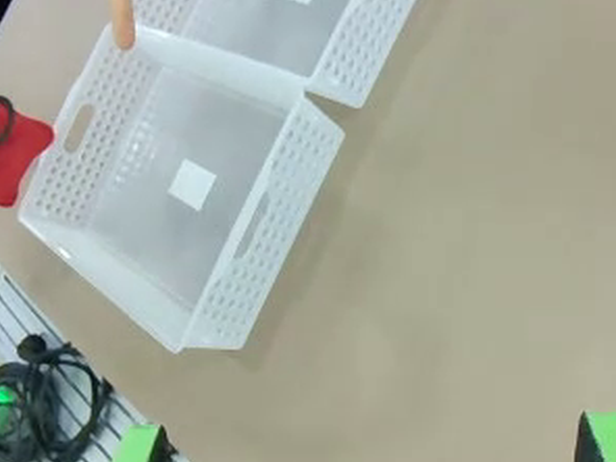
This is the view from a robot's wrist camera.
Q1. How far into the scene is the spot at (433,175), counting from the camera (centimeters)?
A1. 53.3

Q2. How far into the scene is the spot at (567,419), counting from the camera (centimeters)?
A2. 43.1

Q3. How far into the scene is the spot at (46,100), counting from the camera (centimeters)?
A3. 88.5

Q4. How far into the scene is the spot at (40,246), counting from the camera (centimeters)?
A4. 80.9

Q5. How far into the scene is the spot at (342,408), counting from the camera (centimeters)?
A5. 52.8

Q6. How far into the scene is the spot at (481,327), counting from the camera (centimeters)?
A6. 48.1

